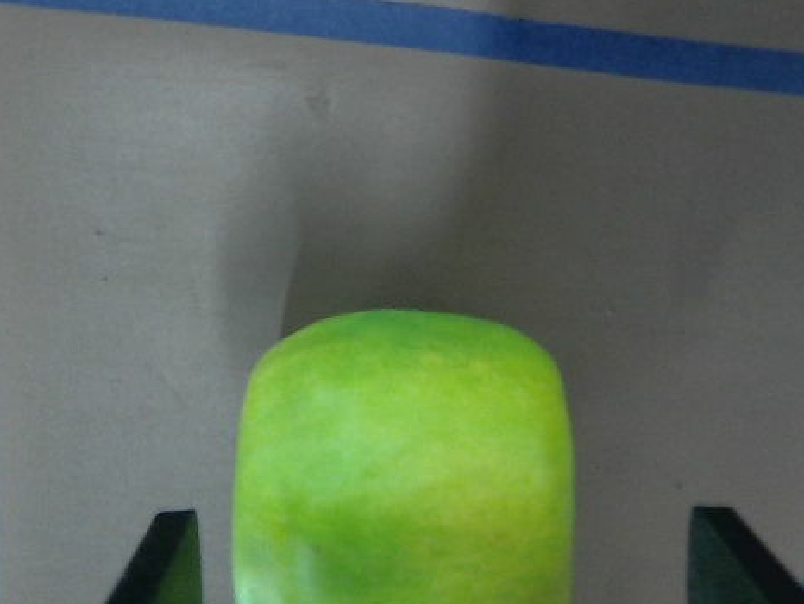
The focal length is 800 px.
[request] you're the gripper. is the apple less than 2 inches from your fingertips?
[reply] yep
